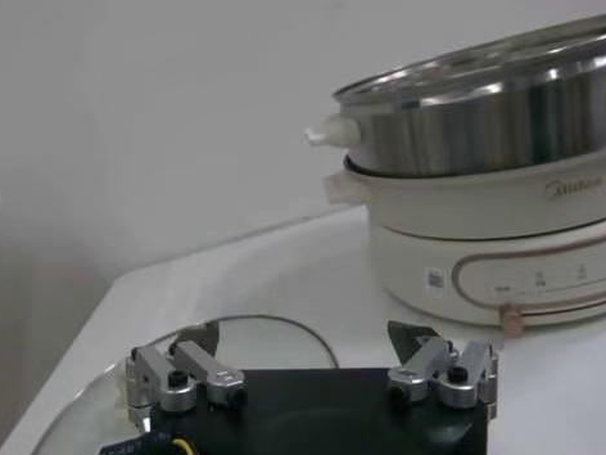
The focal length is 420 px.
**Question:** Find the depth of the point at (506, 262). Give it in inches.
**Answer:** 13

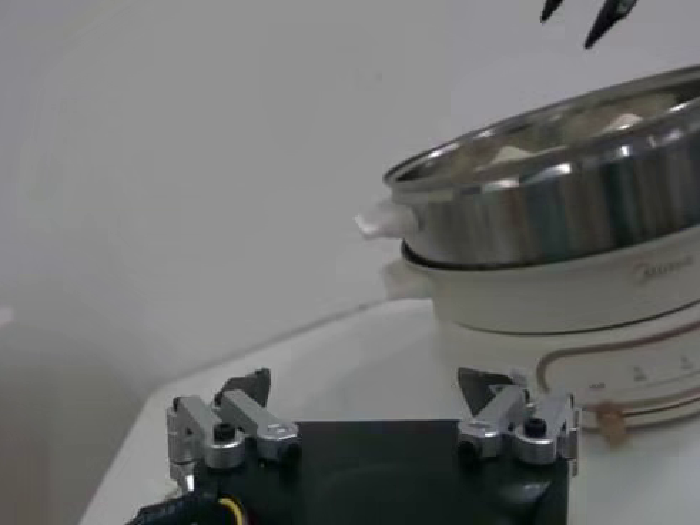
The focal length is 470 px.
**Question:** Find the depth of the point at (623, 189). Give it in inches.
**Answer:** 11

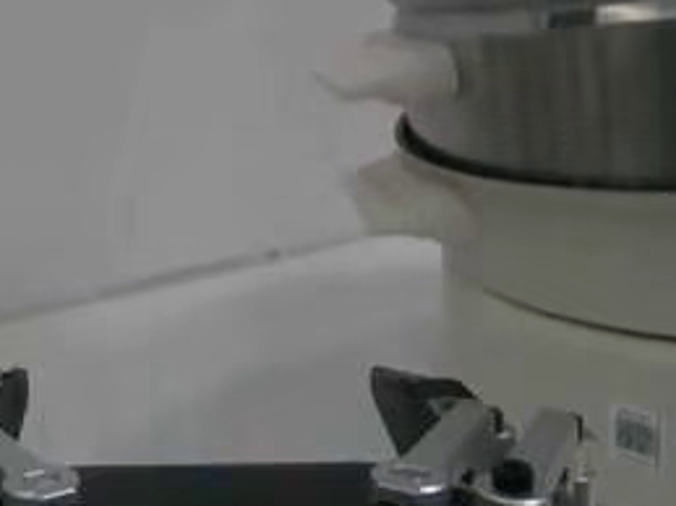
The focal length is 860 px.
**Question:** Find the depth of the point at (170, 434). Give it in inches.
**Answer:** 19

